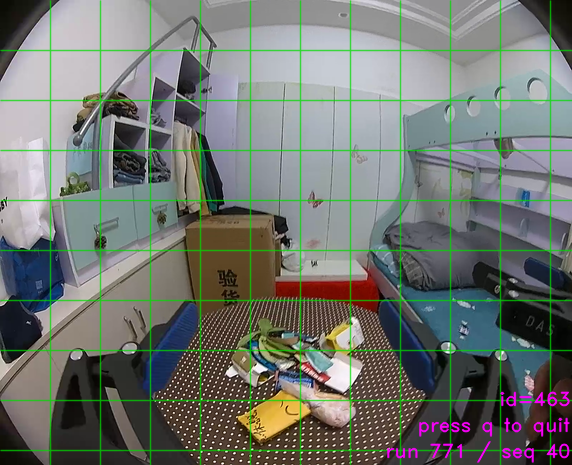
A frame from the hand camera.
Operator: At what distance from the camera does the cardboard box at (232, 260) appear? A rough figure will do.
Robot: 108cm.
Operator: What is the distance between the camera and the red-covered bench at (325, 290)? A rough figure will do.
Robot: 151cm.
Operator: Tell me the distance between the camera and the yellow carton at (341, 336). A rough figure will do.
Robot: 42cm.
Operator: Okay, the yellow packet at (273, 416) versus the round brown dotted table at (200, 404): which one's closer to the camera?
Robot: The yellow packet.
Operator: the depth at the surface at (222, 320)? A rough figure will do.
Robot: 53cm.
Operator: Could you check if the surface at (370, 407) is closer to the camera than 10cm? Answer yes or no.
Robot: No.
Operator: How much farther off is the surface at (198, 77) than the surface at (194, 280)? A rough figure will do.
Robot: 21cm.
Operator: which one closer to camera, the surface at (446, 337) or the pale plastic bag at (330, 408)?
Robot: The pale plastic bag at (330, 408).
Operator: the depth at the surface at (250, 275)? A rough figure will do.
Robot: 111cm.
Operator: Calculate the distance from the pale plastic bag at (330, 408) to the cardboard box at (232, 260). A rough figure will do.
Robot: 91cm.
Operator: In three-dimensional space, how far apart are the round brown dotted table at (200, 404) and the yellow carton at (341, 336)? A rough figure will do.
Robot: 32cm.
